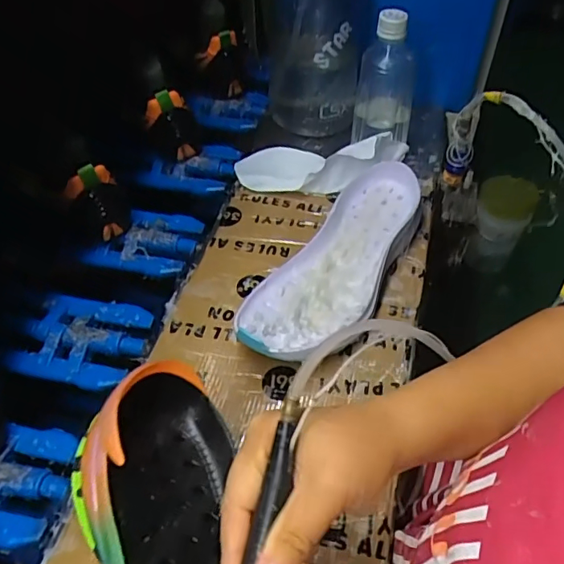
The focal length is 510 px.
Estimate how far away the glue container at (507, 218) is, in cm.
72.8
